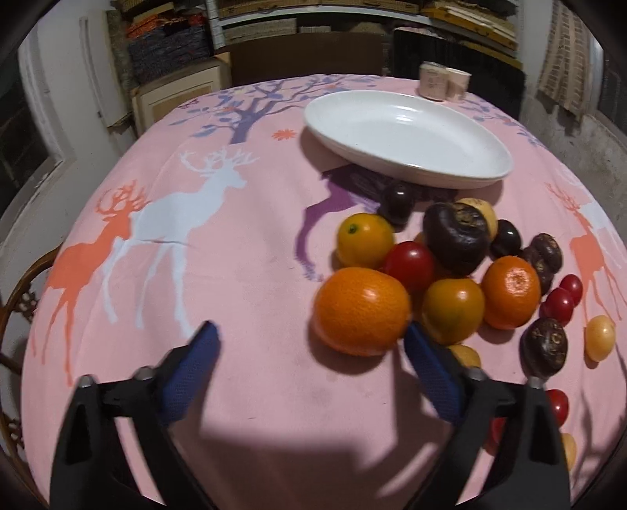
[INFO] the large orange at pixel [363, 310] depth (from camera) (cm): 9.4
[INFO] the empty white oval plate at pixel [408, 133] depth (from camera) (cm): 26.5
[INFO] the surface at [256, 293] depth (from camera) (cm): 14.6
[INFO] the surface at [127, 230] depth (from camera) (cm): 19.1
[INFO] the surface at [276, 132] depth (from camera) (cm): 28.4
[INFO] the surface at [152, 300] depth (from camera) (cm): 14.0
